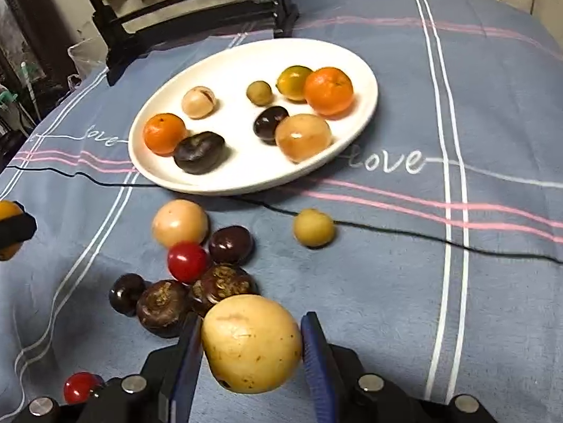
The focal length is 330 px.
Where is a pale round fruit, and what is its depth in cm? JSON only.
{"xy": [251, 337], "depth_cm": 11.2}
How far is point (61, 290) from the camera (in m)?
0.28
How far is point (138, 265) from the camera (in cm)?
26.8
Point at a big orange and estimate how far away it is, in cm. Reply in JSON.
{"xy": [327, 90], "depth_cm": 26.3}
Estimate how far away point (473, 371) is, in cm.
14.4
